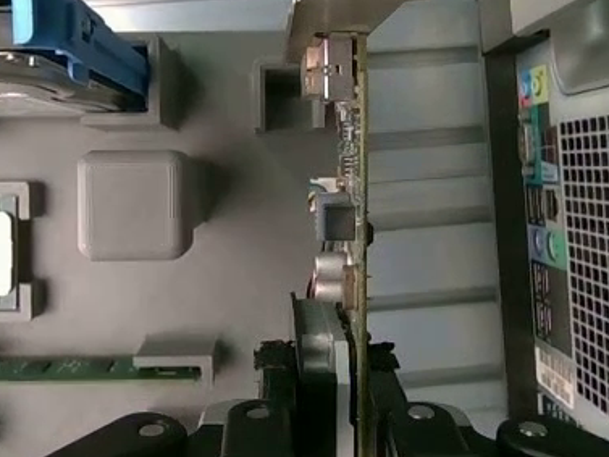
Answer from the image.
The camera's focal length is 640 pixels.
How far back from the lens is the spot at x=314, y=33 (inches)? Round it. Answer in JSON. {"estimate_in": 6}
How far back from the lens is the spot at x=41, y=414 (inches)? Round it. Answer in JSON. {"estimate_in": 12}
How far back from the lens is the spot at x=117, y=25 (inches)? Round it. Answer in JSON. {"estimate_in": 12}
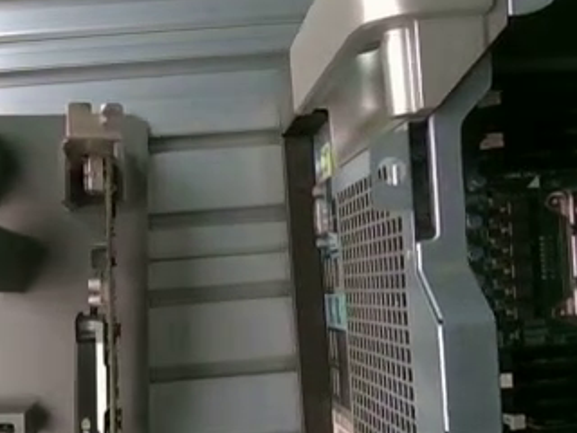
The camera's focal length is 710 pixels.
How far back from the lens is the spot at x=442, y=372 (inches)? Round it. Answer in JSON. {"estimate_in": 8}
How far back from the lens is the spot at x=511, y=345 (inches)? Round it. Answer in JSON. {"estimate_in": 14}
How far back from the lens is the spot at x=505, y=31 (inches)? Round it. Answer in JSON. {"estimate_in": 9}
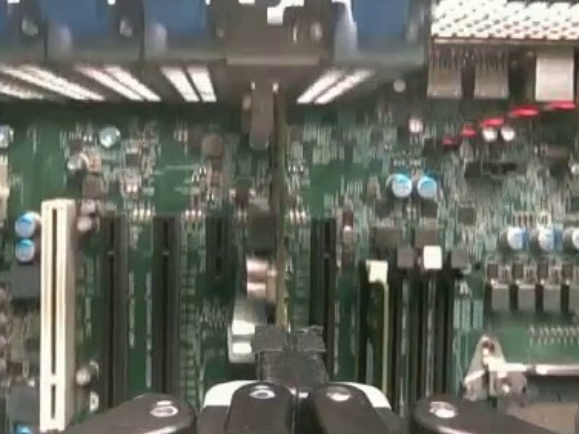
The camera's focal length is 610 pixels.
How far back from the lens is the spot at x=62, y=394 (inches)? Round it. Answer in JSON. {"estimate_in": 9}
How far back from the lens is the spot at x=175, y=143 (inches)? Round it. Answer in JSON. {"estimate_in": 9}
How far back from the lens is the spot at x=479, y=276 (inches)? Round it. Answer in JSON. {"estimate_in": 10}
